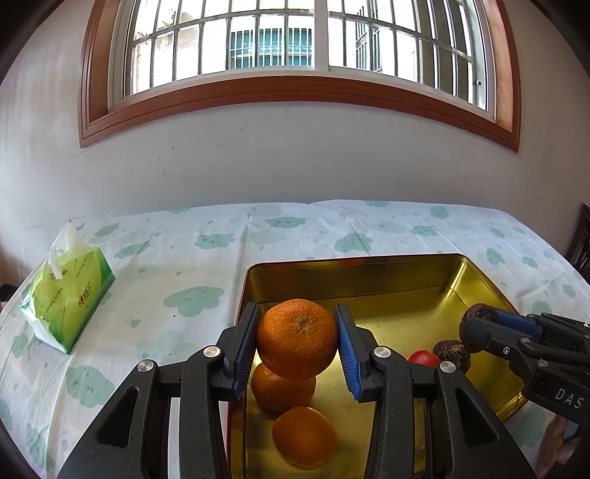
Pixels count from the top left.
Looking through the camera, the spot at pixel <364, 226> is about 0.37 metres away.
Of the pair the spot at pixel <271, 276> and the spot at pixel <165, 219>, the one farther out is the spot at pixel <165, 219>.
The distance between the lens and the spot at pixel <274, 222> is 0.38 metres.
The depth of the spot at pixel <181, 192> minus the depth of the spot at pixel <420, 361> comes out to 0.42 metres.
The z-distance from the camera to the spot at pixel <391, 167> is 0.54 metres.
